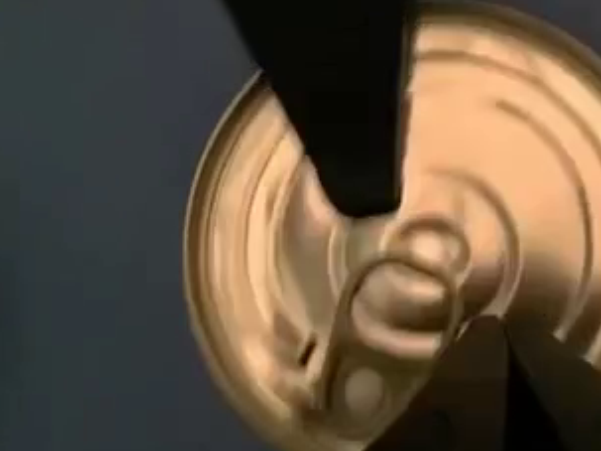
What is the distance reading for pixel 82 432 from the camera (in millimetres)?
169

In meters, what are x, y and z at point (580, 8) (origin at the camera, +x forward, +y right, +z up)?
(0.215, 0.098, 0.077)

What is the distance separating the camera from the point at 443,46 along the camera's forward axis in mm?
135

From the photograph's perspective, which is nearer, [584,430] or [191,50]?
[584,430]

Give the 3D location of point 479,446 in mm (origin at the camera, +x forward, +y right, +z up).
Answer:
(61, 17, -21)

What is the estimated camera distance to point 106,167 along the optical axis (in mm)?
219

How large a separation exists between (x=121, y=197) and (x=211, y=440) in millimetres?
84

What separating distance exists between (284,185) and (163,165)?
0.090m

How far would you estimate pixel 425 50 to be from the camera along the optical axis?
13.6cm

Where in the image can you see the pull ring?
(393,316)

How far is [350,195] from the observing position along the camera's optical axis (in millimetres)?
109

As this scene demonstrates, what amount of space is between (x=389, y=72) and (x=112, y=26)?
18.7cm

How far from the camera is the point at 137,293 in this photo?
189mm

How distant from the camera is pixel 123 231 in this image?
0.202 m

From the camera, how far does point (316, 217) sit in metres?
0.132

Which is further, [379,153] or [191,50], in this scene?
[191,50]

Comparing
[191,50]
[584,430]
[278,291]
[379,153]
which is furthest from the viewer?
[191,50]
